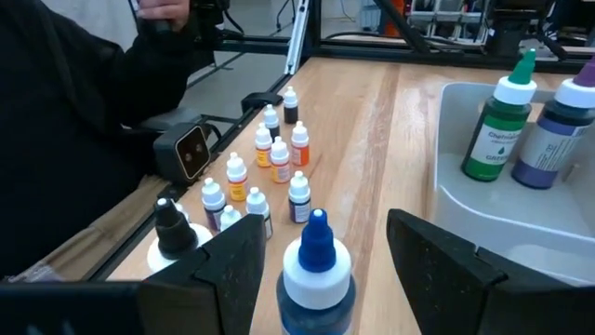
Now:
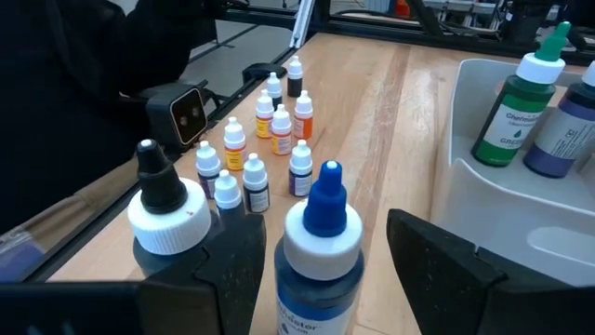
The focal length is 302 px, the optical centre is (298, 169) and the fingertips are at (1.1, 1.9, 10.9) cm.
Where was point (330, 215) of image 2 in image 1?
[321, 253]
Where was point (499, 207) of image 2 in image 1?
[481, 229]
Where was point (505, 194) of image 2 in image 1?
[484, 218]
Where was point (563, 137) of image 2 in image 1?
[544, 151]
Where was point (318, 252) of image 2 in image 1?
[313, 286]
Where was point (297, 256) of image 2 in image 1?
[295, 290]
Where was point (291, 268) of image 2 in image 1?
[291, 300]
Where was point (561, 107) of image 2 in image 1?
[539, 123]
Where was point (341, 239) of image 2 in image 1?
[332, 273]
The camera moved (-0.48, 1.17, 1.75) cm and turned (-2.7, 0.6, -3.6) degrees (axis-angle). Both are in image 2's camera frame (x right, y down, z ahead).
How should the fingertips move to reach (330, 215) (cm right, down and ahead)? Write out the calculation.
Same point in image 1: (321, 253)
Lens distortion: small
Corrected for the turn = (321, 253) rotated by (2.7, -0.6, 3.6) degrees = (313, 239)
Disparity in y = 239 - 215 = 24 px
Pixels from centre = 239 - 169 = 70 px
Depth = (focal length * move down - pixels from centre * move ahead) / disparity = (302 * 1.17 - 70 * 1.75) / 24 = (353.34 - 122.5) / 24 = 230.84 / 24 = 9.6 cm
Right of the camera = (x - centre x) * depth / focal length = (330 - 298) * 9.6 / 302 = 1.0 cm
Down from the camera = (y - centre y) * depth / focal length = (215 - 169) * 9.6 / 302 = 1.5 cm
From the fingertips = (right, down, depth) - fingertips = (1.0, 1.5, 9.6) - (1.1, 1.9, 10.9) = (-0.1, -0.4, -1.3) cm
Would the fingertips close on that exact spot? yes
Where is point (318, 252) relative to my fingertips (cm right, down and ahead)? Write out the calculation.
Same point in image 1: (313, 286)
Lens distortion: small
Corrected for the turn = (313, 286) rotated by (2.7, -0.6, 3.6) degrees = (303, 270)
Disparity in y = 270 - 252 = 18 px
Pixels from centre = 270 - 169 = 101 px
Depth = (focal length * move down - pixels from centre * move ahead) / disparity = (302 * 1.17 - 101 * 1.75) / 18 = (353.34 - 176.75) / 18 = 176.59 / 18 = 9.8 cm
Right of the camera = (x - centre x) * depth / focal length = (318 - 298) * 9.8 / 302 = 0.6 cm
Down from the camera = (y - centre y) * depth / focal length = (252 - 169) * 9.8 / 302 = 2.7 cm
From the fingertips = (right, down, depth) - fingertips = (0.6, 2.7, 9.8) - (1.1, 1.9, 10.9) = (-0.5, 0.8, -1.1) cm
Would the fingertips close on that exact spot? yes
